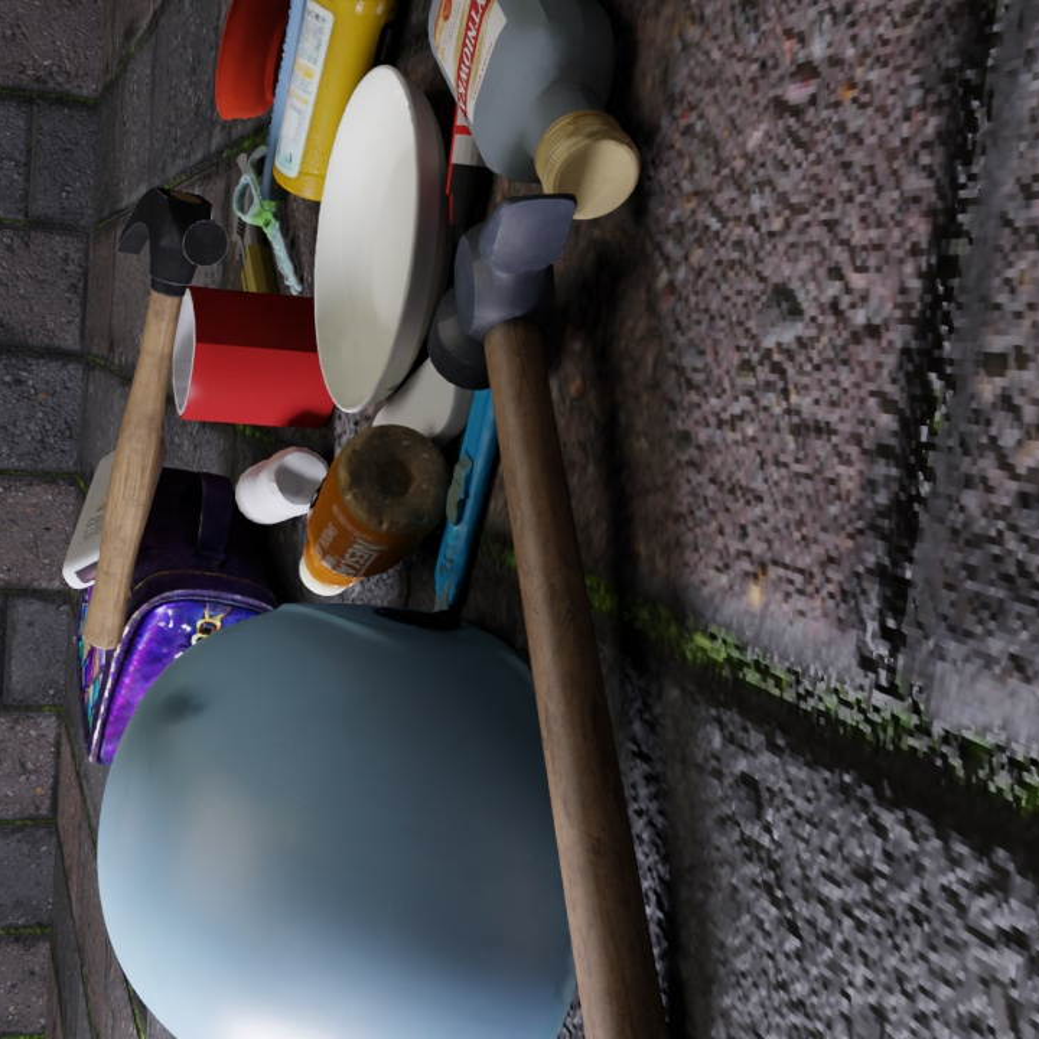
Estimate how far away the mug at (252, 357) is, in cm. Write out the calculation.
Edges: (174, 403), (334, 403)
Real size across the view ≈ 10.7 cm
Size in the image = 334 - 174 = 160 px
Focal length ≈ 1320 px
Distance from the camera = focal length * real size / size in the image = 1320 * 10.7 / 160 = 88.3 cm
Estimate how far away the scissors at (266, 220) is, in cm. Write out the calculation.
Edges: (255, 148), (292, 295)
Real size across the view ≈ 11.6 cm
Size in the image = sqrt((292 - 255)^2 + (295 - 148)^2) = 152 px
Distance from the camera = focal length * real size / size in the image = 1320 * 11.6 / 152 = 100.7 cm
